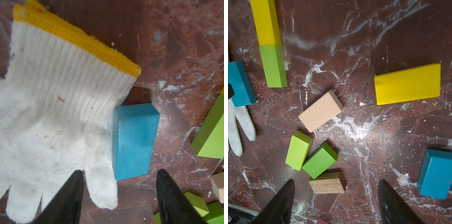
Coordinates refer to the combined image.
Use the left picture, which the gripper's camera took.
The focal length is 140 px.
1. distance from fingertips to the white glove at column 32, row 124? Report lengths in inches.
about 2.7 inches
